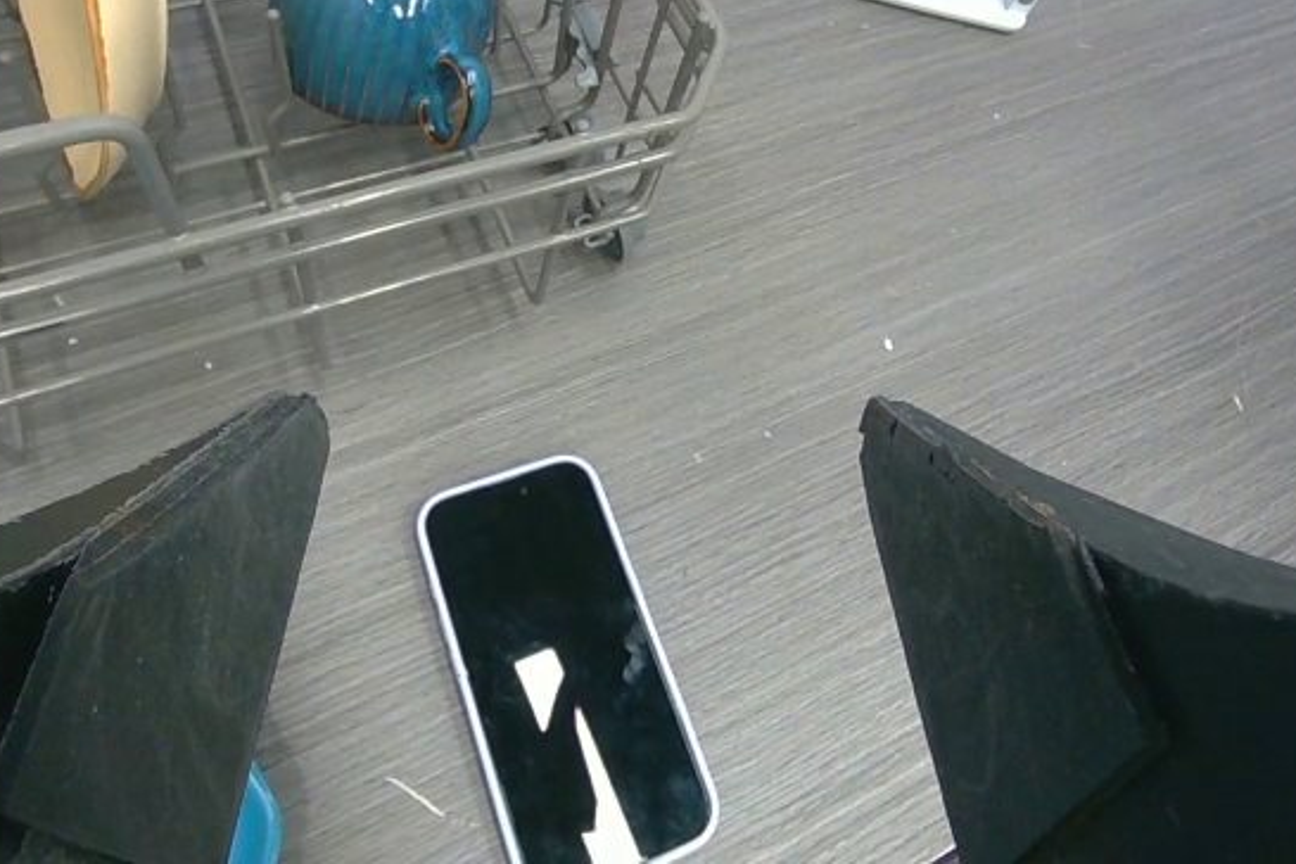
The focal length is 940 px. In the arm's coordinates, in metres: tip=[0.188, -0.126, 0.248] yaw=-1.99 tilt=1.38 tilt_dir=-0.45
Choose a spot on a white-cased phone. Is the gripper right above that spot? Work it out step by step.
White-cased phone: at (566, 663)
Spot straight below the gripper: (502, 636)
Offset right in the image ≈ 0.025 m
Offset up in the image ≈ -0.009 m
Image right, in the arm's axes = (cos(yaw), sin(yaw)) = (cos(-1.99), sin(-1.99)) = (-0.407, -0.913)
Image up, in the arm's axes = (-sin(yaw), cos(yaw)) = (0.913, -0.407)
Move = offset right · image right + offset up · image up = 0.025 · (-0.407, -0.913) + (-0.009) · (0.913, -0.407) = (-0.018, -0.019) m
Goal = tip + move = (0.188, -0.126) + (-0.018, -0.019) = (0.170, -0.145) m
Length of the move = √((-0.018)² + (-0.019)²) = 0.026 m
Lined up (within 0.02 m)? 0.026 ≥ 0.02, so no
